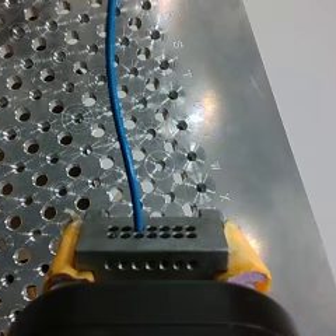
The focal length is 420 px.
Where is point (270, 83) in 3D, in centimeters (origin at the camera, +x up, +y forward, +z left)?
(5.4, 27.5, -6.5)

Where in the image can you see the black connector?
(152, 242)

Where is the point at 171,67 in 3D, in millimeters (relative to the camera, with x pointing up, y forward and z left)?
(62, 265, -2)

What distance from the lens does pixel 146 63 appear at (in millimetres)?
262

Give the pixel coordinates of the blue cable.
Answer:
(119,119)

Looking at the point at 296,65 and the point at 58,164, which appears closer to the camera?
the point at 58,164

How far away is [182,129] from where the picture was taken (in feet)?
0.849

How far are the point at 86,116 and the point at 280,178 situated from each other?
0.124 metres

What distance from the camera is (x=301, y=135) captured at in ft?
0.894

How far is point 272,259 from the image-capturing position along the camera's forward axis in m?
0.253

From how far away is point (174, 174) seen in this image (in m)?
0.253

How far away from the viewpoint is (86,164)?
24.6cm

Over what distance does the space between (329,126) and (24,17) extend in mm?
202

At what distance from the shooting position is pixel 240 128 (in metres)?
0.264

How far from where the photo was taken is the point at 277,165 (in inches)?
10.39

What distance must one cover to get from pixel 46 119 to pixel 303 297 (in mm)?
184

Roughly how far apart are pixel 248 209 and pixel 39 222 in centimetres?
12.3

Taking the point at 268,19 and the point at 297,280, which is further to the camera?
the point at 268,19
